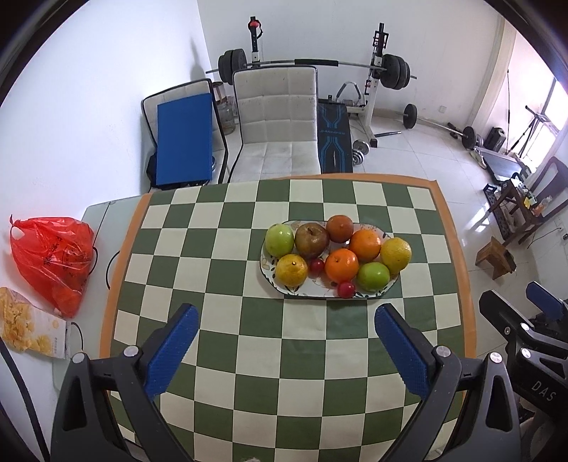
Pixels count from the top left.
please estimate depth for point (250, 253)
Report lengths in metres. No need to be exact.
About 0.45 m from the camera.
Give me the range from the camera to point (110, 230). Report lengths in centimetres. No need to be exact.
It's roughly 50 cm from the lens.
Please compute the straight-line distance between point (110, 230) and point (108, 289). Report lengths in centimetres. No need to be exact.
About 19 cm, straight-line.
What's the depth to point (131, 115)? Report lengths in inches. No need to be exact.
Close to 29 in.
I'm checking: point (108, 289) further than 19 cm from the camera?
Yes
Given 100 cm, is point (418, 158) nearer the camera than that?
No
